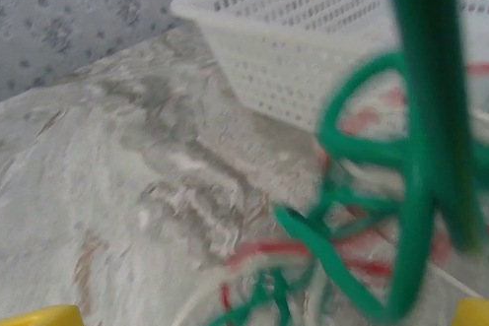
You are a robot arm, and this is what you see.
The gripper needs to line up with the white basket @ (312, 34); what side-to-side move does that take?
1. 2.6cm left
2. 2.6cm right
2.
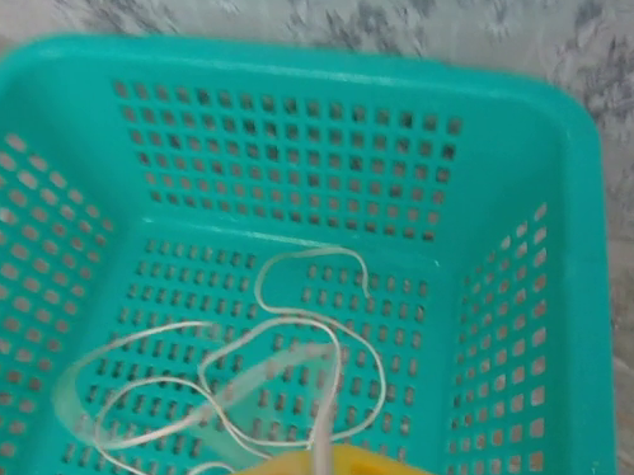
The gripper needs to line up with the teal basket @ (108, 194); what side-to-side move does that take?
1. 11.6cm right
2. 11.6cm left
2.
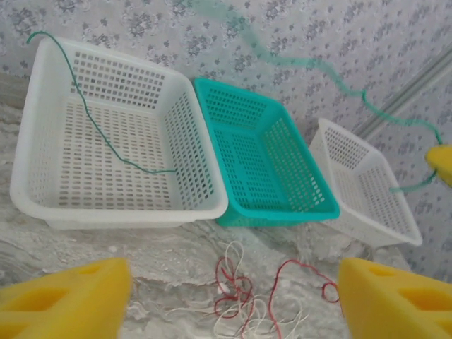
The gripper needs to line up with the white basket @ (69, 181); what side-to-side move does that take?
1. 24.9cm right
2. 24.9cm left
2.
